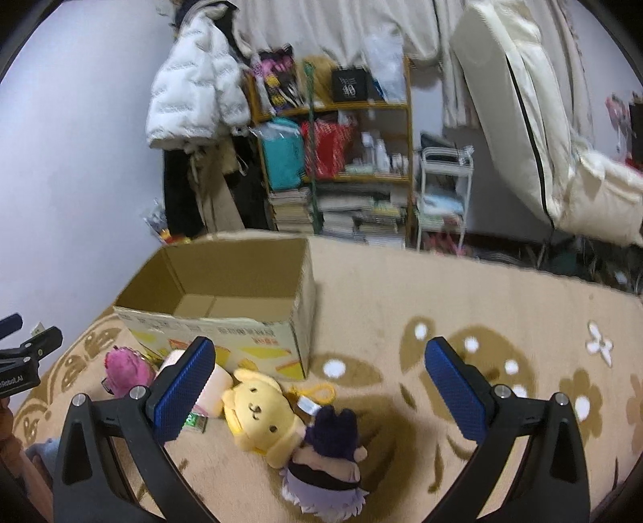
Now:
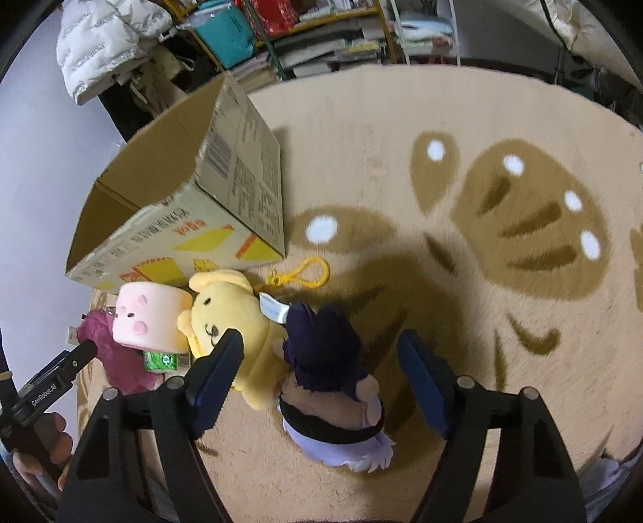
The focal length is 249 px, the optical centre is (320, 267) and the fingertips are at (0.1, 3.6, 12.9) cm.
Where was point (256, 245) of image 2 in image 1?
[294, 367]
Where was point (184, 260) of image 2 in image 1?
[237, 356]
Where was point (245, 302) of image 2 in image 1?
[282, 399]
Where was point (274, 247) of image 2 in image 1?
[304, 372]
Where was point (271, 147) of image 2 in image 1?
[314, 299]
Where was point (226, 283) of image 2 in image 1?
[266, 383]
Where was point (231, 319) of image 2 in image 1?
[273, 406]
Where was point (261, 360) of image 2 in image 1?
[287, 436]
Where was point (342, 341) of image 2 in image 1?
[350, 429]
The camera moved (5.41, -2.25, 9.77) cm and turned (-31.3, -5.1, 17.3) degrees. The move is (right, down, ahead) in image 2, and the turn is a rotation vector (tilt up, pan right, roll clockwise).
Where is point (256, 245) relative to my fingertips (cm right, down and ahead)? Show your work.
Same point in image 1: (294, 367)
Lens distortion: small
Without the rotation = (294, 367) rotated by (31.3, 5.1, -17.3) degrees = (326, 227)
Shift in x = 326 - 256 = 70 px
Pixels from centre = 326 - 320 = 6 px
Depth = (focal length × move right - pixels from centre × move ahead) / shift = (249 × 5.41 - 6 × 9.77) / 70 = (1347.09 - 58.62) / 70 = 1288.47 / 70 = 18.4 cm
Right of the camera ≈ -4.9 cm
Down from the camera ≈ -1.6 cm
From the fingertips = (right, down, depth) - fingertips = (-4.9, -1.6, 18.4) - (0.1, 3.6, 12.9) = (-5.0, -5.2, 5.5) cm
Between the fingers? no
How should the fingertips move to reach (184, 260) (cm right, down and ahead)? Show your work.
Same point in image 1: (237, 356)
Lens distortion: too large to triangulate
Estimated depth ≈ 17.6 cm
Right of the camera ≈ -10.8 cm
Down from the camera ≈ -0.6 cm
From the fingertips = (right, down, depth) - fingertips = (-10.8, -0.6, 17.6) - (0.1, 3.6, 12.9) = (-10.9, -4.2, 4.7) cm
Between the fingers? no
